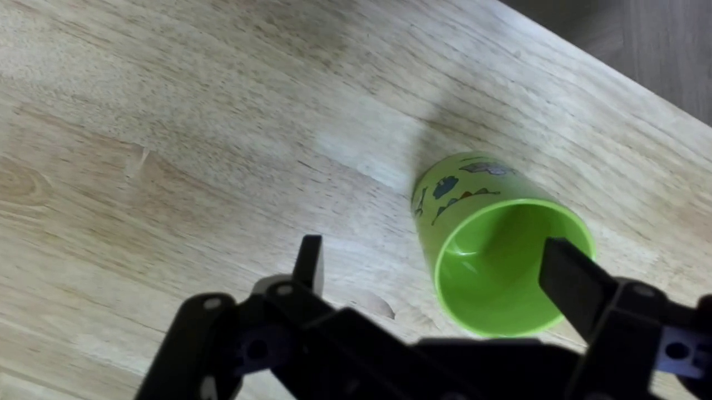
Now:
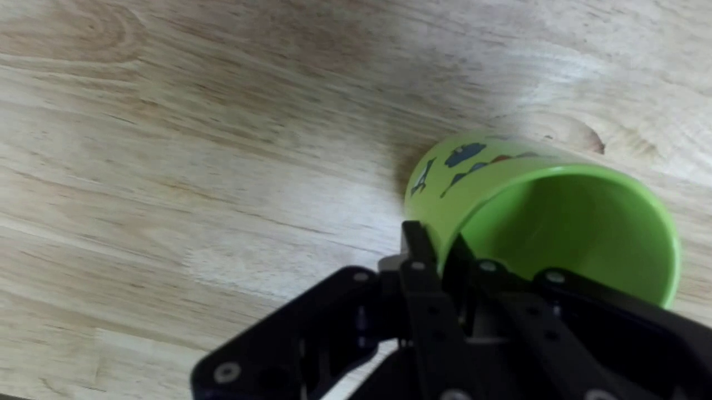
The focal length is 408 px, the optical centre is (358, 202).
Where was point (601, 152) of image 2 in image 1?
[392, 318]
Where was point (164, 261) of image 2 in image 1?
[57, 337]
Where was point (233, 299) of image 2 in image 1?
[108, 370]
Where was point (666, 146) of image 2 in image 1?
[441, 321]
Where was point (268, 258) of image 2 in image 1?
[137, 347]
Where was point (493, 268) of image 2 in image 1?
on the gripper
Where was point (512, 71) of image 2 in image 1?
[328, 257]
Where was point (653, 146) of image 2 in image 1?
[431, 320]
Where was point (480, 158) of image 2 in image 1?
hidden
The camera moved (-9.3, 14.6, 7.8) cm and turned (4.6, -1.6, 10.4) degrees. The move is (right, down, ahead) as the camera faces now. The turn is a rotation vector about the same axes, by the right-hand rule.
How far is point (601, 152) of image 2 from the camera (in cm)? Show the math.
Match in image 1: (392, 318)
Lens distortion: small
Corrected for the turn = (392, 318) rotated by (-4.6, 1.6, -10.4) degrees = (429, 345)
Parallax in y = 345 - 152 = 193 px
Pixels from centre = 345 - 202 = 143 px
Depth = (focal length * move down - pixels from centre * move ahead) / parallax = (408 * 14.6 - 143 * 7.8) / 193 = (5956.8 - 1115.4) / 193 = 4841.4 / 193 = 25.1 cm
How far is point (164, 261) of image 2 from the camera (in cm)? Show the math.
Match in image 1: (57, 337)
Lens distortion: small
Corrected for the turn = (57, 337) rotated by (-4.6, 1.6, -10.4) degrees = (96, 424)
Parallax in y = 424 - 261 = 163 px
Pixels from centre = 424 - 202 = 222 px
Depth = (focal length * move down - pixels from centre * move ahead) / parallax = (408 * 14.6 - 222 * 7.8) / 163 = (5956.8 - 1731.6) / 163 = 4225.2 / 163 = 25.9 cm
